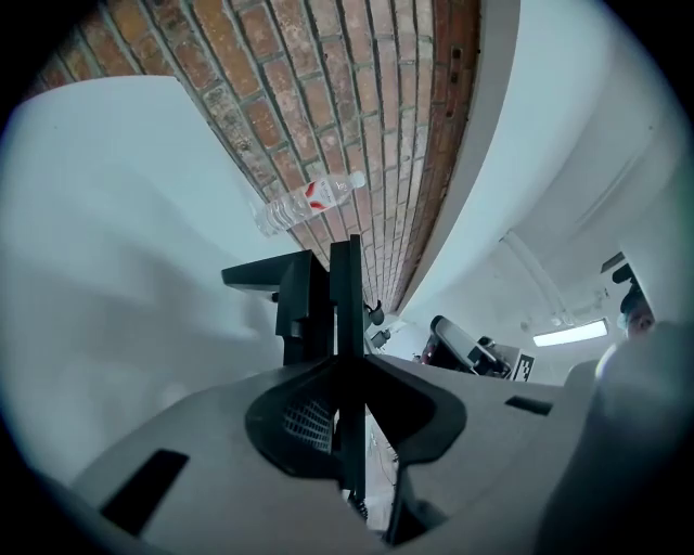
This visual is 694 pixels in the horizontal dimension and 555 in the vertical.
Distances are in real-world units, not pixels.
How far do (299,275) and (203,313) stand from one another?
8.6 cm

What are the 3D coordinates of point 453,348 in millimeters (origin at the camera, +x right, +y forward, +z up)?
(131, 173, -89)

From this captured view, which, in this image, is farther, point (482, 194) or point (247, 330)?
point (482, 194)

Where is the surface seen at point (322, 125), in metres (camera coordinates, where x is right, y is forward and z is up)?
(-0.057, 0.290, 0.344)

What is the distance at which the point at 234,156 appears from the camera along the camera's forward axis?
10.42 inches

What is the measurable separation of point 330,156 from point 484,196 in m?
0.685

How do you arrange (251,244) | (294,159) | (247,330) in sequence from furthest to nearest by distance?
(294,159)
(251,244)
(247,330)

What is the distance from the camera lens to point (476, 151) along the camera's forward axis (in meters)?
0.380

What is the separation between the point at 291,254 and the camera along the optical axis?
0.126 m

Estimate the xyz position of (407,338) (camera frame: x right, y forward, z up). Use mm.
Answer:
(1273, 3295, -1333)

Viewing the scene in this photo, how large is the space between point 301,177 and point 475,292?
3.165 m

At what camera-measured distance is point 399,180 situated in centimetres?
52.1

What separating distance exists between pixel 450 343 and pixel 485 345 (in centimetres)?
9.8

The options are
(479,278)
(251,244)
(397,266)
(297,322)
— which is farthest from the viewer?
(479,278)

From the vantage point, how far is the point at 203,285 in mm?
115

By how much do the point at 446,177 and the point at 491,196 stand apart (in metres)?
0.271

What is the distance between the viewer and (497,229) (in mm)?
1134

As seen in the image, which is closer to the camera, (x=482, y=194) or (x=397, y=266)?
(x=482, y=194)

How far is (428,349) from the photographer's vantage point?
0.216 m

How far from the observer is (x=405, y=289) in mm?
1957

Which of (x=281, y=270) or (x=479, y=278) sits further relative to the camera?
(x=479, y=278)

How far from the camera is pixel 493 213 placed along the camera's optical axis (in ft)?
2.550
